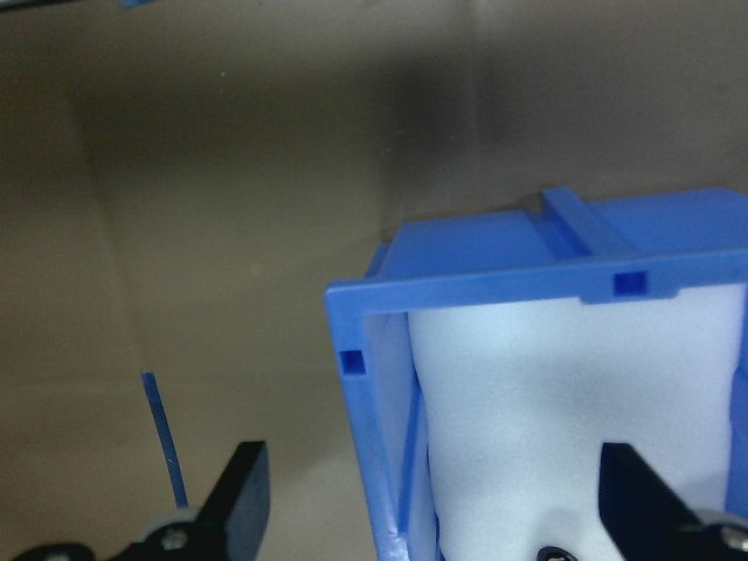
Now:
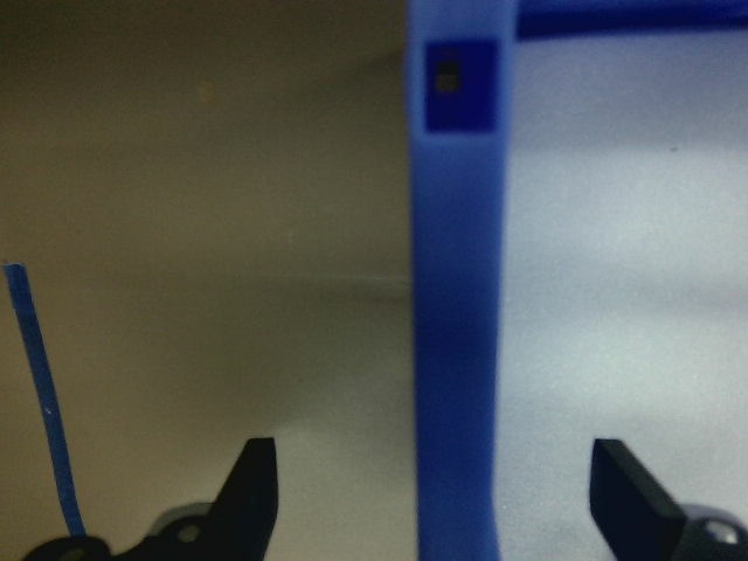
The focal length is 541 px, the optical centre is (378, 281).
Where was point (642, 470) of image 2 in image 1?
on the gripper
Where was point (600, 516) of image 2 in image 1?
on the gripper
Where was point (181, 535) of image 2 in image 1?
on the gripper
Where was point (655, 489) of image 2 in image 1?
on the gripper
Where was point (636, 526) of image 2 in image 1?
on the gripper
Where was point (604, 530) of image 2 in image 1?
on the gripper
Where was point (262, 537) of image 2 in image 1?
on the gripper
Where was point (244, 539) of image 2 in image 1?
on the gripper
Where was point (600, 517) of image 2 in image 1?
on the gripper
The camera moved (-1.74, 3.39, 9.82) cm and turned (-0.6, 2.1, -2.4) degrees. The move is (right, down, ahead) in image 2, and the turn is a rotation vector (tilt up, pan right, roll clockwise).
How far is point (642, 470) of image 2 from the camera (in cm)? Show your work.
Match in image 1: it moves with the camera, so can't triangulate
Depth ≈ 12.3 cm
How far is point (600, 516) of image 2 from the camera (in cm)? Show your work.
Match in image 1: it moves with the camera, so can't triangulate
Depth ≈ 13.5 cm
